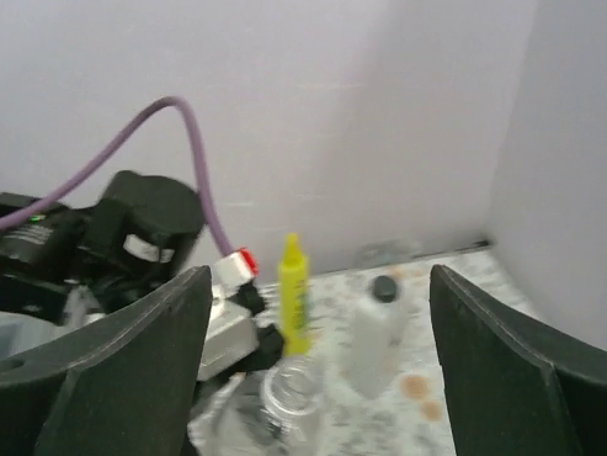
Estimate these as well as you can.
[INFO] foreground pick, pixel column 312, row 157 vs pixel column 320, row 25: pixel column 320, row 25
[INFO] foreground pick, pixel column 105, row 114 vs pixel column 53, row 218: pixel column 53, row 218
[INFO] foreground pick, pixel column 70, row 409 vs pixel column 566, row 265: pixel column 70, row 409
[INFO] measured depth of pixel column 246, row 114: 69.4 cm
[INFO] Distance (pixel column 312, row 157, pixel column 566, row 265): 42.2 cm
[INFO] point-to-point distance pixel column 70, row 409–pixel column 105, row 114: 65.1 cm
